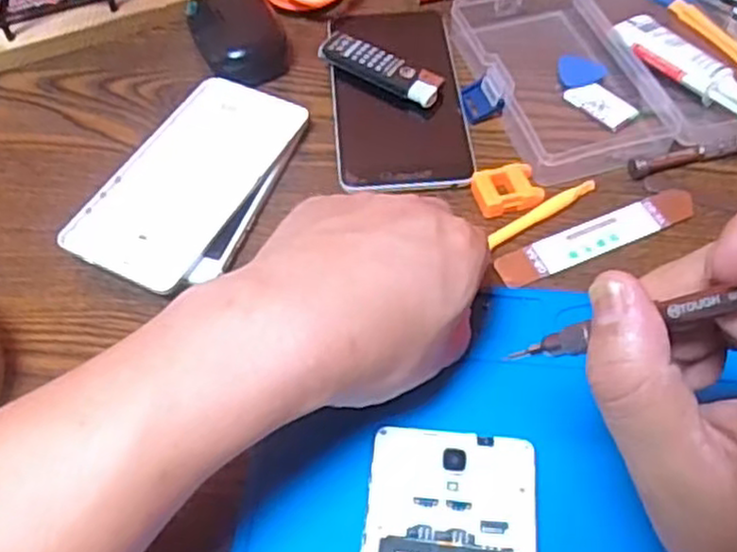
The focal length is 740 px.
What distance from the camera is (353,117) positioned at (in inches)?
17.43

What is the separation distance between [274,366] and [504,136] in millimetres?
255

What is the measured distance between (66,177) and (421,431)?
0.837ft

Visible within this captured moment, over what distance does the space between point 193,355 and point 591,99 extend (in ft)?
1.048

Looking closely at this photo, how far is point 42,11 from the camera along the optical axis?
481mm

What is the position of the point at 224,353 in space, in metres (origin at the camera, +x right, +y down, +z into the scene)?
(-0.045, 0.024, 0.233)

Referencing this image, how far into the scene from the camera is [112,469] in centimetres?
21.4

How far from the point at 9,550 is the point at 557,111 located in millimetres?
370

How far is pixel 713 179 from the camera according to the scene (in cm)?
42.0

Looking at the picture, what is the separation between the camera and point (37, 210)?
1.356ft

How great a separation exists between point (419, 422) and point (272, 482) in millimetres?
69

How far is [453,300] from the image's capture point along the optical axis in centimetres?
28.4

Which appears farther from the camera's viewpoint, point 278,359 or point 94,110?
point 94,110

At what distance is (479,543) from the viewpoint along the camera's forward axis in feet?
0.983

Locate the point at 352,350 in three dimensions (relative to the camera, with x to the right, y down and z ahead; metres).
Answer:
(-0.005, 0.025, 0.255)

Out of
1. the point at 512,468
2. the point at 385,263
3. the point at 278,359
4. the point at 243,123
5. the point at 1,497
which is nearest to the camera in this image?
the point at 1,497

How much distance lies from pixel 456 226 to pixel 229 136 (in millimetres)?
177

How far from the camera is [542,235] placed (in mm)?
396

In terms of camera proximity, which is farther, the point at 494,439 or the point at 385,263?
the point at 494,439

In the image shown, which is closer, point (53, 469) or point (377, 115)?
point (53, 469)

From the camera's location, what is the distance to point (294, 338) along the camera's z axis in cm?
24.3

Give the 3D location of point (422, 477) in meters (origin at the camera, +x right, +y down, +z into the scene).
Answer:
(0.023, 0.085, 0.313)

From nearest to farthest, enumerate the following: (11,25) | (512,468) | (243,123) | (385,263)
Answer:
(385,263) → (512,468) → (243,123) → (11,25)
